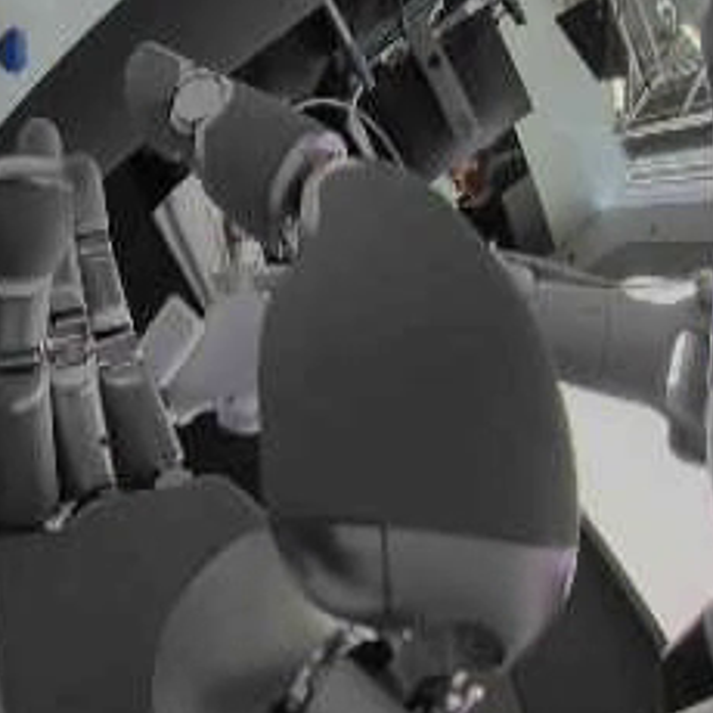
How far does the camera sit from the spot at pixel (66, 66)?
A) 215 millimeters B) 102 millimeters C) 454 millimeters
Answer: A
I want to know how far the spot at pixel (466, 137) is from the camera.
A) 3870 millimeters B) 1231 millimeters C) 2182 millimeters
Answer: B
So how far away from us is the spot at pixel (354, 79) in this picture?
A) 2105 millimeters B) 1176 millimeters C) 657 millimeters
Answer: B
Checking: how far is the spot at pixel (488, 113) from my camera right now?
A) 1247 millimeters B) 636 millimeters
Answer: A
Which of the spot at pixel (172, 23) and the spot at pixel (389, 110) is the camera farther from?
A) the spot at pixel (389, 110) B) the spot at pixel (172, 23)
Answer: A
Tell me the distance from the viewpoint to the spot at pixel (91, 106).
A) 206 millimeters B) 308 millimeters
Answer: B
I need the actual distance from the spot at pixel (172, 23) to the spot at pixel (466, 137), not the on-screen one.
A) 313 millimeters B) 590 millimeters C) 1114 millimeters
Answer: C
